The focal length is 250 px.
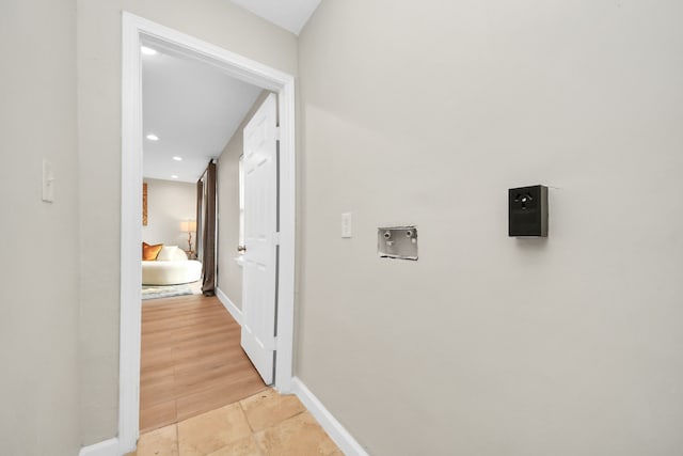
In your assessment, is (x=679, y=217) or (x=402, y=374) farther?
(x=402, y=374)

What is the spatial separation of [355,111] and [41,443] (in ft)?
5.43

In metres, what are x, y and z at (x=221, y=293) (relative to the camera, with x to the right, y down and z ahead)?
(-1.98, 1.07, 4.20)

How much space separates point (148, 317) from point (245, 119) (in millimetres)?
2835

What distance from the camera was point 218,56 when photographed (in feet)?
5.02

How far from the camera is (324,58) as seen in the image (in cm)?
153

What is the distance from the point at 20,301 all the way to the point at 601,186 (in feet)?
4.79

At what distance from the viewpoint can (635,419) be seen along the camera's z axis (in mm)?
514

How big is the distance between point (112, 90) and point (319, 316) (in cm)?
159

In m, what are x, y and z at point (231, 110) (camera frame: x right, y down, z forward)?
(-1.35, -1.43, 3.11)

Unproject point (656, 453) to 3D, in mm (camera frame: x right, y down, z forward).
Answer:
(606, 432, 489)

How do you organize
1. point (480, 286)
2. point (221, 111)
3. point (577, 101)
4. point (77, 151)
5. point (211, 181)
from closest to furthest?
point (577, 101)
point (480, 286)
point (77, 151)
point (221, 111)
point (211, 181)

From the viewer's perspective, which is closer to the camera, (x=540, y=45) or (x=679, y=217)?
(x=679, y=217)

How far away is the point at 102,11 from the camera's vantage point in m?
1.23

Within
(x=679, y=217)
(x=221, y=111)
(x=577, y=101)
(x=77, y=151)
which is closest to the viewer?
(x=679, y=217)

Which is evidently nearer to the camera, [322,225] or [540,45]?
[540,45]

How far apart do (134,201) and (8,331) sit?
82 centimetres

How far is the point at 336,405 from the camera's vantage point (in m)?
1.36

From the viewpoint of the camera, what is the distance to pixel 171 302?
13.1 feet

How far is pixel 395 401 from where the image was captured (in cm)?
103

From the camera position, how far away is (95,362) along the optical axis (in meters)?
1.21

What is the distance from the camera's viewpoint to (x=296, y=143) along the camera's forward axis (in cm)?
177

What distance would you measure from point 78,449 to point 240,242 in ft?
8.03
